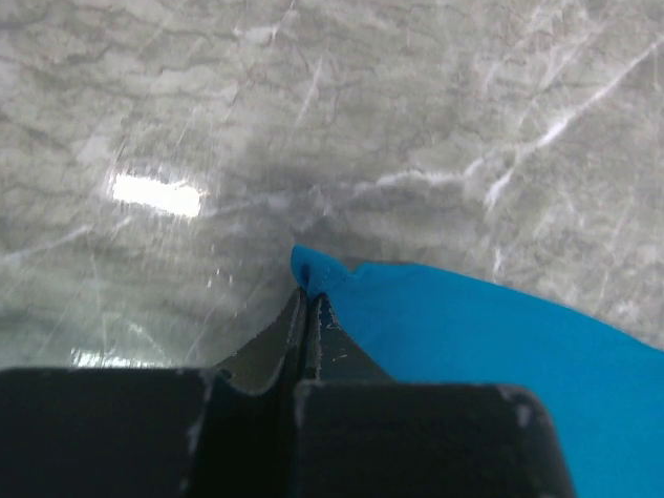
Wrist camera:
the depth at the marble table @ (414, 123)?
roughly 179 millimetres
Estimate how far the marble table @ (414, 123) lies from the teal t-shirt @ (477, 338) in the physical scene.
roughly 109 millimetres
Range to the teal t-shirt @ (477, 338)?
roughly 205 millimetres
